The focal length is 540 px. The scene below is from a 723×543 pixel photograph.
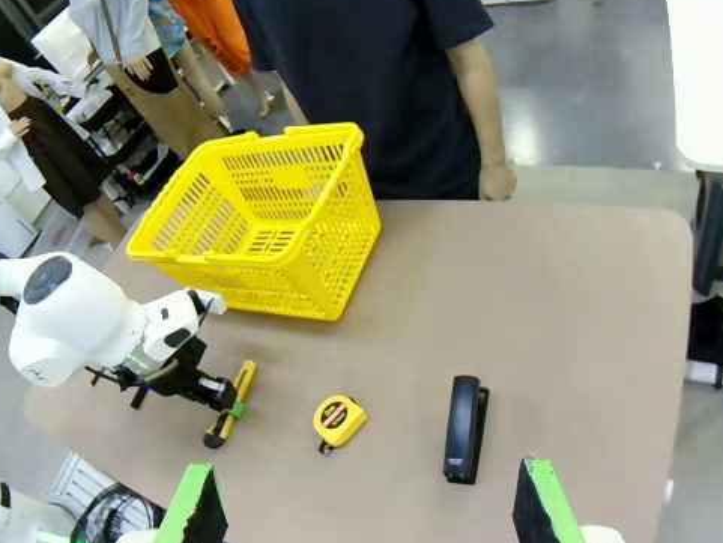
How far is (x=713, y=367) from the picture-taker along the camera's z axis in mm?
1306

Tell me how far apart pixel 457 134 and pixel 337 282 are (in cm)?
43.6

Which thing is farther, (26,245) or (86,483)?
(26,245)

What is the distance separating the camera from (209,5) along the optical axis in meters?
2.730

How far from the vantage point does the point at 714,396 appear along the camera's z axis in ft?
4.265

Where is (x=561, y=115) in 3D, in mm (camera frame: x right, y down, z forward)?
(898, -714, 2290)

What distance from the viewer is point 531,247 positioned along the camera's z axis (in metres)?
0.737

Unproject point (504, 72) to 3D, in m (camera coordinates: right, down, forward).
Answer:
(0.739, -1.039, 2.656)

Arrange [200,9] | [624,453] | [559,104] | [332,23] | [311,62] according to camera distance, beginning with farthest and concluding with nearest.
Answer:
[200,9] → [559,104] → [311,62] → [332,23] → [624,453]

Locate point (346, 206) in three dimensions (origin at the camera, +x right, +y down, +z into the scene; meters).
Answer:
(-0.021, -0.091, 0.764)

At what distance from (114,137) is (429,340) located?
297.0 centimetres

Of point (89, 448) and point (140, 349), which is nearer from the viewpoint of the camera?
point (140, 349)

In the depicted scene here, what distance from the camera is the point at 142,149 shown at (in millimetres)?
3304

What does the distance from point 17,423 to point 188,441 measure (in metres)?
2.362

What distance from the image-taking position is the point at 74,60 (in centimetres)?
244.3

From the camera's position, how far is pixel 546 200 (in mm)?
2007

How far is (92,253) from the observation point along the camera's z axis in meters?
3.109

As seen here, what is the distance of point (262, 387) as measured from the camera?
2.542 ft

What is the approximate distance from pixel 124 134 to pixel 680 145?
121.07 inches

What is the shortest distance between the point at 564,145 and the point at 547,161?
12.2 centimetres

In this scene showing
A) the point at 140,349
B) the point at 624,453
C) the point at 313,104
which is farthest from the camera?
the point at 313,104

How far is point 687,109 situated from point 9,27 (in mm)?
4621
